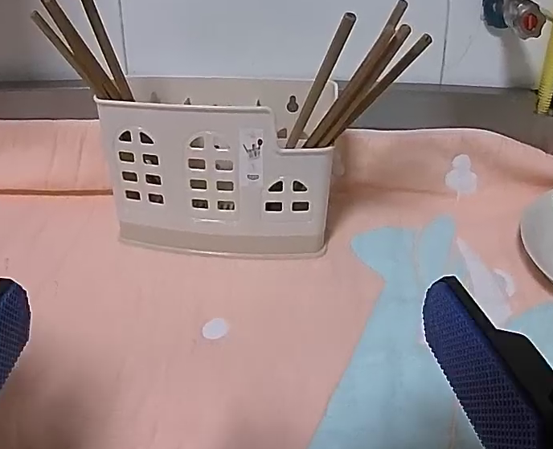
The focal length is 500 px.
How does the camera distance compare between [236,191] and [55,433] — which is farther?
[236,191]

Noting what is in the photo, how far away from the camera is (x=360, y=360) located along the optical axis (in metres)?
0.34

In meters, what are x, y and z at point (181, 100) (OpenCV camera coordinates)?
(-0.083, -0.109, 0.419)

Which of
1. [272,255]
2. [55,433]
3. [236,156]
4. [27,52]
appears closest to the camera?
[55,433]

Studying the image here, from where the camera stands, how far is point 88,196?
0.51 meters

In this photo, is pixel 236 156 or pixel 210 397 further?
pixel 236 156

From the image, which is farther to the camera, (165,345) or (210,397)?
(165,345)

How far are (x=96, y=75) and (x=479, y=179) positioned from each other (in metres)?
0.39

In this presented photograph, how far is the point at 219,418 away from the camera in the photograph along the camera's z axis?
0.30m

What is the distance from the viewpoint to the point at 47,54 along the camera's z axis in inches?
18.57

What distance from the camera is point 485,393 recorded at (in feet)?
0.29

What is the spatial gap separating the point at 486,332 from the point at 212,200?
329 mm

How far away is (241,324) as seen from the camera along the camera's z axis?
0.37m

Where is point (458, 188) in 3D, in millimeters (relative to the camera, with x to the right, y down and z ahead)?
(194, -33, 501)

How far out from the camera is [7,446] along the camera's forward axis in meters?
0.26

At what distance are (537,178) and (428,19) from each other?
0.669 feet

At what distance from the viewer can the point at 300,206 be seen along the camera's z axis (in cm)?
41.0

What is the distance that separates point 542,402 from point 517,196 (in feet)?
1.53

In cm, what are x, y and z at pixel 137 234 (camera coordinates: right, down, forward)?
(-12.7, 1.1, 44.2)

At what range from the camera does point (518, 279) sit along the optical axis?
1.332ft

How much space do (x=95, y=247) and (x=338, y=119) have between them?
0.25m

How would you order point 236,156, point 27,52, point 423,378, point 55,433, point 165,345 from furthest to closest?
point 27,52 → point 236,156 → point 165,345 → point 423,378 → point 55,433

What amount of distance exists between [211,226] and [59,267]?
0.14 meters
